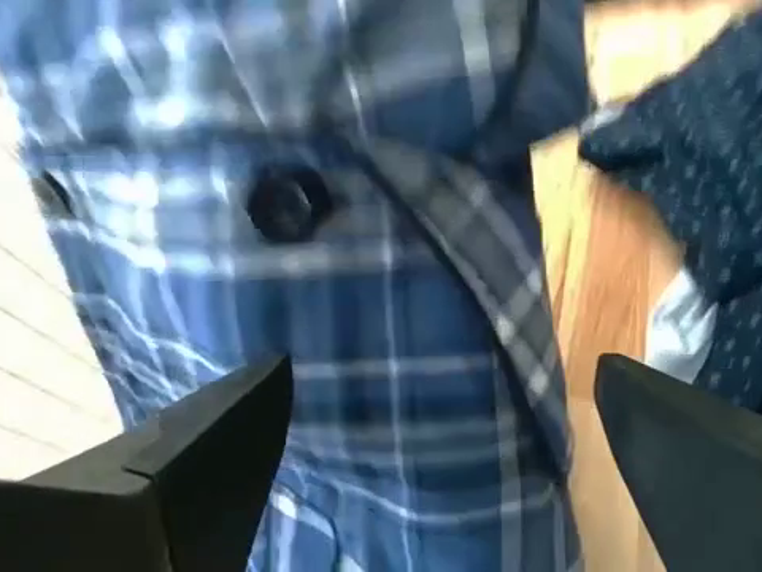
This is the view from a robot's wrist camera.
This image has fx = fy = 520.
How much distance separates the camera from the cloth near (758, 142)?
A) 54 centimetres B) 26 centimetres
B) 26 centimetres
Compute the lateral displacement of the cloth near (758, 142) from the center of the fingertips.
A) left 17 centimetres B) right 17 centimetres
B) right 17 centimetres
